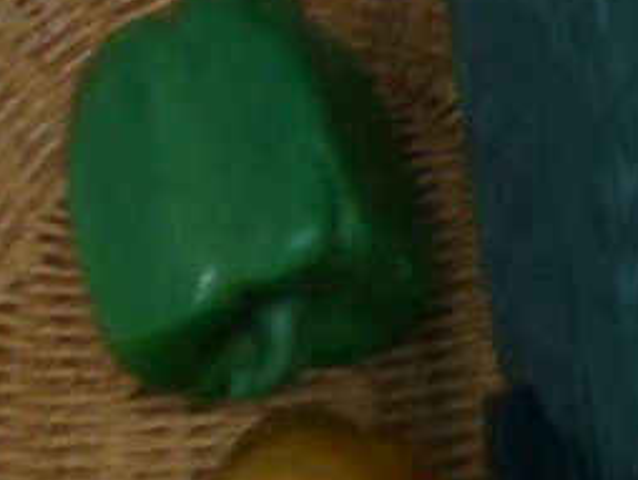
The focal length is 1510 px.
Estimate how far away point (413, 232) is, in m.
0.332
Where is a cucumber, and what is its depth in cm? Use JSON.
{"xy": [621, 229], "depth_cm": 17.3}
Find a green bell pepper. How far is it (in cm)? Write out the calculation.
Position in the image: (247, 222)
Opposite edges: (171, 9), (296, 372)
Apparent size = √((296 − 171)² + (372 − 9)²) = 384 px
Actual size ≈ 8.5 cm
Depth = focal length × actual size ÷ apparent size = 1510 × 8.5 ÷ 384 = 33.4 cm
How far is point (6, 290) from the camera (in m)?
0.379
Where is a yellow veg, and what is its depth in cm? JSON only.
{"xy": [307, 468], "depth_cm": 30.5}
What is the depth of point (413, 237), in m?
0.331
